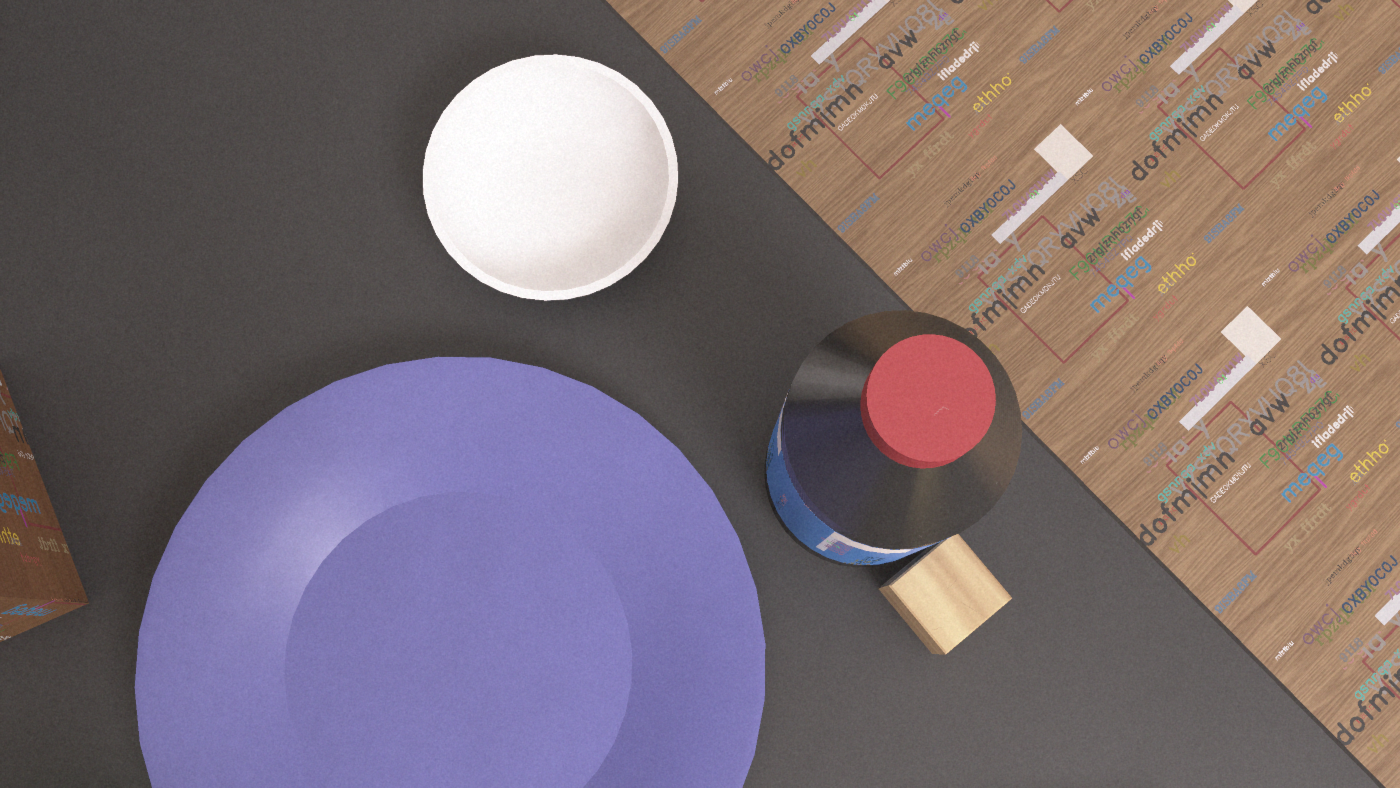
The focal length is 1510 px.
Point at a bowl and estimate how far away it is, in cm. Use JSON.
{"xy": [550, 177], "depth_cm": 51.2}
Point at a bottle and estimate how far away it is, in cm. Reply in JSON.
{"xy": [892, 439], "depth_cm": 34.8}
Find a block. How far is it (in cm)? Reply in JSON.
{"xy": [945, 594], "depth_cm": 46.6}
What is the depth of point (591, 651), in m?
0.48
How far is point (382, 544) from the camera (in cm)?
49.1
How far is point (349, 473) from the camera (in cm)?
48.8
